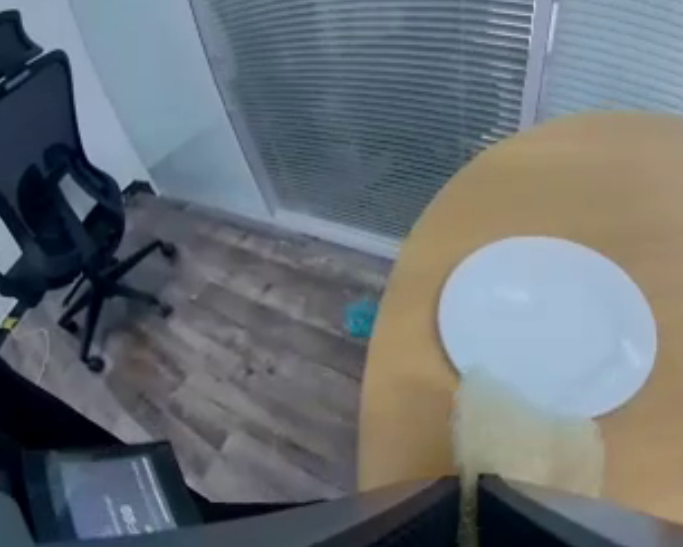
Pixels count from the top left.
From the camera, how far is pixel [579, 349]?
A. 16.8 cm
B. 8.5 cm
A
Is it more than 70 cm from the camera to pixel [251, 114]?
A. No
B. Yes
B
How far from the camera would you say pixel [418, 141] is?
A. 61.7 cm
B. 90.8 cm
B
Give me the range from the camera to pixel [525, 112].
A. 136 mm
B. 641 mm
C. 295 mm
B
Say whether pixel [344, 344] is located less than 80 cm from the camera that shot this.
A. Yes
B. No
B
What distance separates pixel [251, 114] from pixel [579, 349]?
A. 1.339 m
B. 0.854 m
A
